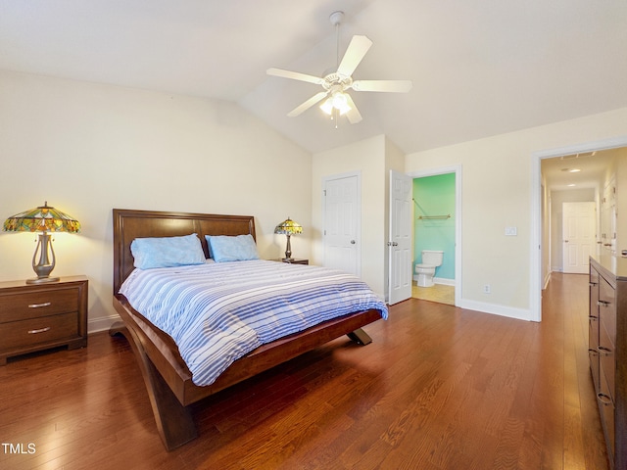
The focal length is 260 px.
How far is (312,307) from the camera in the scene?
1.94m

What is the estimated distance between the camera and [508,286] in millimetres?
3426

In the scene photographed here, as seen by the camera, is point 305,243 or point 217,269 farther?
point 305,243

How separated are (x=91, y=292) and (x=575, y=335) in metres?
5.23

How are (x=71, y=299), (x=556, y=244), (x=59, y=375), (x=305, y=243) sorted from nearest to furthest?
(x=59, y=375), (x=71, y=299), (x=305, y=243), (x=556, y=244)

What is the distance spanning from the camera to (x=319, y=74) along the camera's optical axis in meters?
3.14

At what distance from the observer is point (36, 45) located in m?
2.23

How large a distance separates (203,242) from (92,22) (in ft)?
7.64

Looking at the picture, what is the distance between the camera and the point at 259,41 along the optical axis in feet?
8.13

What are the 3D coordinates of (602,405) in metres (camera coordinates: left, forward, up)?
(-1.56, 1.42, -0.92)

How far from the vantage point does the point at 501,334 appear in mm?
2820

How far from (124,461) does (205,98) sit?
388 cm

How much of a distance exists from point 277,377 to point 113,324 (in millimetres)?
2212

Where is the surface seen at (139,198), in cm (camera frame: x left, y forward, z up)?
(210, 319, 44)

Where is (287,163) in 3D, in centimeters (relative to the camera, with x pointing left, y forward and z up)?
(45, 462, 126)

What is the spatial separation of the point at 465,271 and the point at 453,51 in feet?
8.94

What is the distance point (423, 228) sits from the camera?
580 centimetres

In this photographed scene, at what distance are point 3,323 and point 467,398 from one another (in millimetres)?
3582

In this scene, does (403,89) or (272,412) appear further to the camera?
(403,89)

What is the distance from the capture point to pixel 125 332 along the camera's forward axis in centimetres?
252

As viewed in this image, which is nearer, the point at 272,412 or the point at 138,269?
the point at 272,412

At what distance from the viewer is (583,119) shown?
2971 mm

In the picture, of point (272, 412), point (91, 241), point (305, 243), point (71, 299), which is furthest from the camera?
point (305, 243)
